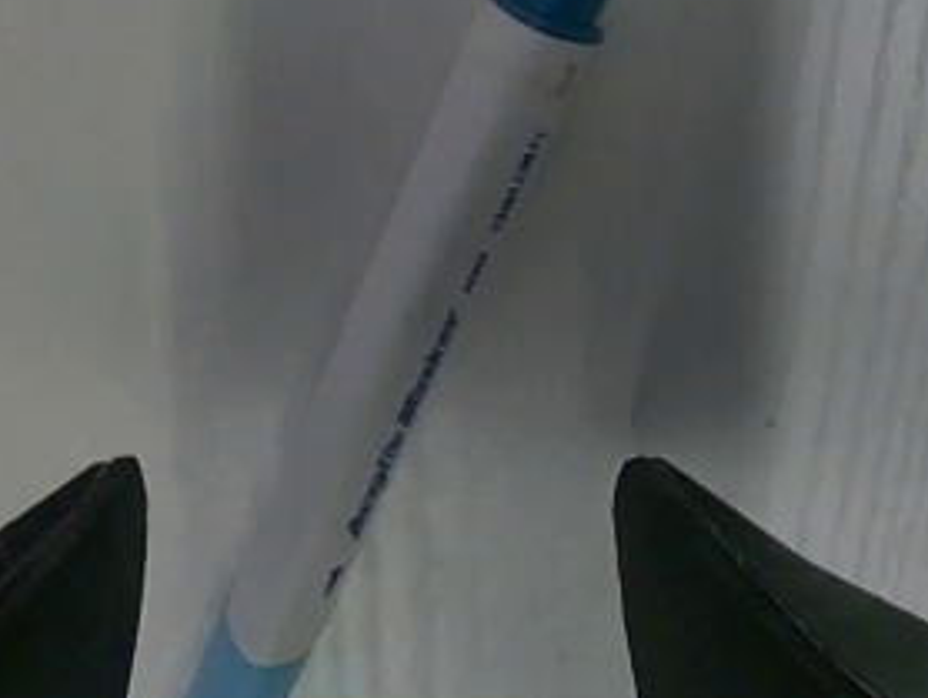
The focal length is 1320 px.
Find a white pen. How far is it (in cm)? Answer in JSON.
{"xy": [539, 31], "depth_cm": 13.9}
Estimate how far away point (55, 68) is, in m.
0.155
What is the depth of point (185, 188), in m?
0.157
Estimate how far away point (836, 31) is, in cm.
14.0
